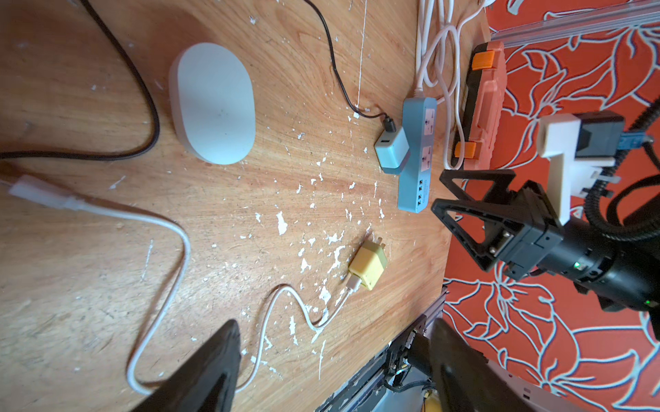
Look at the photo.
Operator: Is the blue power strip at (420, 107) higher or lower than the gripper's aim point in the wrist camera, and by what distance? Use mm.
Robot: The blue power strip is 50 millimetres up.
Operator: How far ahead along the tool axis is the blue power strip from the TCP? Use mm.
Robot: Approximately 272 millimetres.
Operator: need to line the fingers up with the blue power strip, which way, left or right?
Robot: Confirmed: right.
